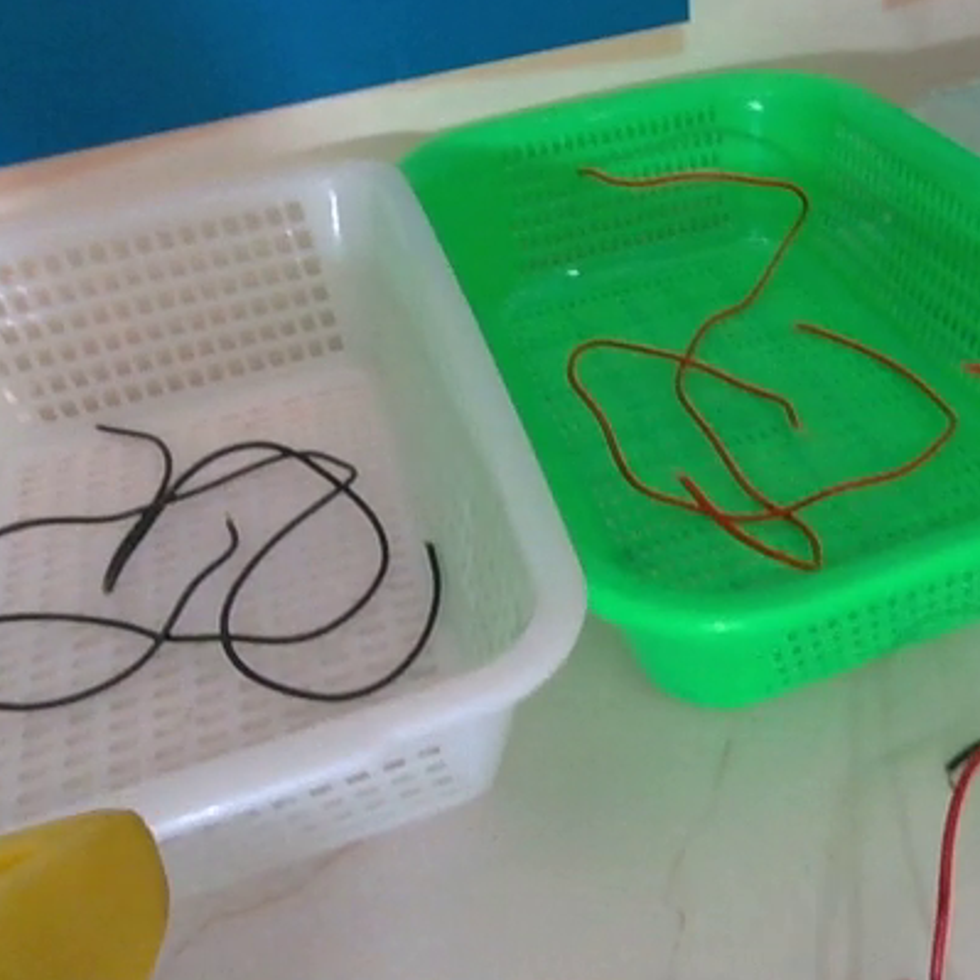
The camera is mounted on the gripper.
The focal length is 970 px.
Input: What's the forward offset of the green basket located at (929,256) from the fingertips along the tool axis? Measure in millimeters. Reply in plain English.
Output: About 412mm, forward only.
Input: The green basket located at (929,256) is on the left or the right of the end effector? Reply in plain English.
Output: right
